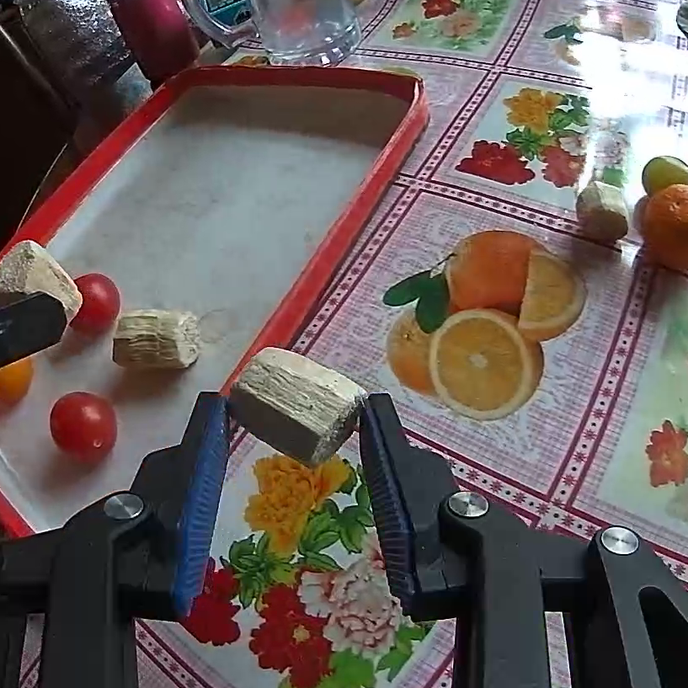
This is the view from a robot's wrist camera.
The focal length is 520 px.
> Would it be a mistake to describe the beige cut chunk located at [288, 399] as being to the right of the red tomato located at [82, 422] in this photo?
no
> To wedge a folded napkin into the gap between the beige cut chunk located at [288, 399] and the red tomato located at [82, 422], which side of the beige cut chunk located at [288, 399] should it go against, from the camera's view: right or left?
left
